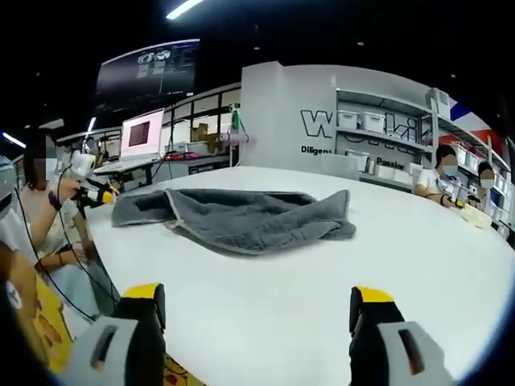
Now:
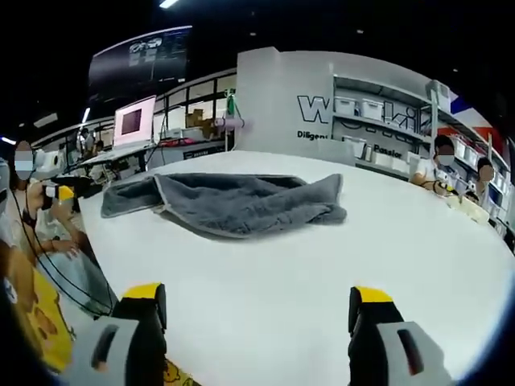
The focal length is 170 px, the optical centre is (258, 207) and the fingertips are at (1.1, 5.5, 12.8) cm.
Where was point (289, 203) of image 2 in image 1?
[301, 220]
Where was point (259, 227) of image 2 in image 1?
[275, 244]
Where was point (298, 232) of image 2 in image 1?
[310, 248]
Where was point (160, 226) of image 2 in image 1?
[172, 241]
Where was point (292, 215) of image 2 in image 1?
[305, 231]
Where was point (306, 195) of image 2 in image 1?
[317, 212]
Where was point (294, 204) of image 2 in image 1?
[306, 221]
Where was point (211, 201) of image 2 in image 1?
[223, 217]
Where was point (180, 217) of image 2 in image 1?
[194, 233]
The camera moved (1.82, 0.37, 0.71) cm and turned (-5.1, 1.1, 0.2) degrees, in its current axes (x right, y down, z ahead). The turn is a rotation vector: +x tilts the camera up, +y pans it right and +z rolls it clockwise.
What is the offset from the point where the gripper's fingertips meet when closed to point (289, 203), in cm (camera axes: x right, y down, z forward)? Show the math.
Match in image 1: (301, 220)
Lens distortion: small
Corrected for the turn = (301, 220) rotated by (5.1, -1.1, -0.2) degrees = (297, 205)
Parallax in x = 297 - 289 = 8 px, too small to triangulate
Depth by eye ≈ 29.8 cm
Right of the camera ≈ 5.6 cm
Down from the camera ≈ -0.7 cm
From the fingertips = (right, down, depth) - fingertips = (5.6, -0.7, 29.8) - (1.1, 5.5, 12.8) = (4.5, -6.2, 17.0) cm
Is that point where the fingertips would close? no
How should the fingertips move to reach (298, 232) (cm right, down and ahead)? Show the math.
Match in image 1: (310, 248)
Lens distortion: small
Corrected for the turn = (310, 248) rotated by (5.1, -1.1, -0.2) degrees = (306, 232)
Parallax in x = 306 - 298 = 8 px, too small to triangulate
Depth by eye ≈ 28.3 cm
Right of the camera ≈ 6.8 cm
Down from the camera ≈ 4.3 cm
From the fingertips = (right, down, depth) - fingertips = (6.8, 4.3, 28.3) - (1.1, 5.5, 12.8) = (5.7, -1.2, 15.5) cm
Is that point where the fingertips would close? no
